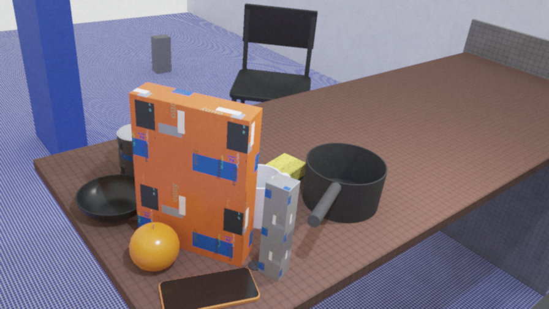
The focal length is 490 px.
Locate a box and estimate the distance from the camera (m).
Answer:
(196, 168), 0.787 m

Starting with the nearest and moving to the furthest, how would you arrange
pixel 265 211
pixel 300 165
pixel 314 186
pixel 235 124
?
pixel 235 124
pixel 265 211
pixel 314 186
pixel 300 165

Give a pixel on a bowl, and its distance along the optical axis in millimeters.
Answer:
(108,198), 988 millimeters

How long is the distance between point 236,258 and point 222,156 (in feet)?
0.654

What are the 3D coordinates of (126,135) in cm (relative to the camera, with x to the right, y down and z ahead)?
(-30.6, -4.0, 100.7)

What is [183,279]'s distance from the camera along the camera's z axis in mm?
808

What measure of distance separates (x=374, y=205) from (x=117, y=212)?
0.514 meters

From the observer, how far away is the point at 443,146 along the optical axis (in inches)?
52.24

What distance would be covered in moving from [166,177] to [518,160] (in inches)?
37.52

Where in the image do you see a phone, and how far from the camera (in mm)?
(209,290), 793 mm

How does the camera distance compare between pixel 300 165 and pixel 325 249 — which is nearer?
pixel 325 249

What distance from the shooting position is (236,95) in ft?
8.623

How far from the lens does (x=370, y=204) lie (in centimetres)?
98.6

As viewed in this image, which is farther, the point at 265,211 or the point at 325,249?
the point at 325,249

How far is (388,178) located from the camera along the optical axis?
1.156 meters

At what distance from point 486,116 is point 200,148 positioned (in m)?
1.095

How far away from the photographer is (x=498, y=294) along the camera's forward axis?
2127 millimetres

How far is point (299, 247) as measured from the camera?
35.98 inches

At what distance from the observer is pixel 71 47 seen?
7.979 ft

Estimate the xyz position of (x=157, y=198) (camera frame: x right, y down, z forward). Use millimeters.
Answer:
(-203, 77, 847)

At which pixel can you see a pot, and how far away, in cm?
[344, 170], 111.8 cm
